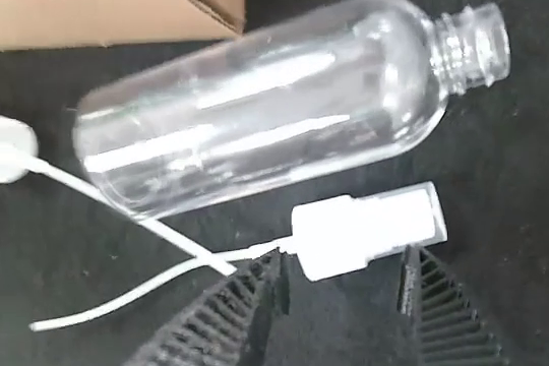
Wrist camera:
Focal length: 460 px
The width of the uncapped bottle is 4 cm.
The estimated depth of the uncapped bottle from the camera is 12 cm.
The longest measurement of the uncapped bottle is around 11 cm.
